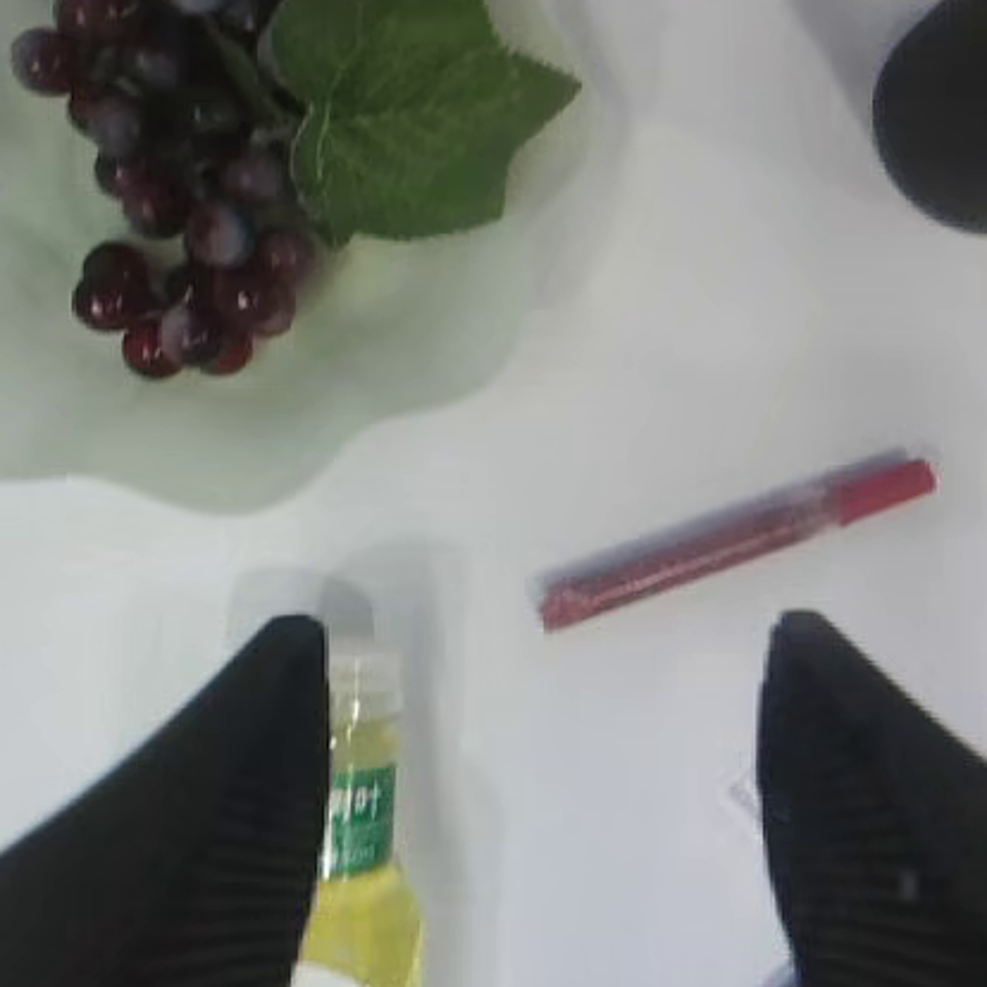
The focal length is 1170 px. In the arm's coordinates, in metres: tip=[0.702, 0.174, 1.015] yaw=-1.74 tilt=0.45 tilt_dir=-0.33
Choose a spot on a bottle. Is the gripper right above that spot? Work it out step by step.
Bottle: at (363, 947)
Going straight down, the gripper lands at: (474, 549)
Offset right in the picture ≈ -0.029 m
Offset up in the picture ≈ -0.098 m
Picture right, in the arm's axes = (cos(yaw), sin(yaw)) = (cos(-1.74), sin(-1.74)) = (-0.168, -0.986)
Picture up, in the arm's axes = (-sin(yaw), cos(yaw)) = (0.986, -0.168)
Move = offset right * picture right + offset up * picture up = -0.029 * (-0.168, -0.986) + (-0.098) * (0.986, -0.168) = (-0.092, 0.045) m
Target = tip + move = (0.702, 0.174) + (-0.092, 0.045) = (0.610, 0.219) m
Length of the move = sqrt((-0.092)^2 + 0.045^2) = 0.102 m
Lined up (within 0.02 m)? 0.102 >= 0.02, so no
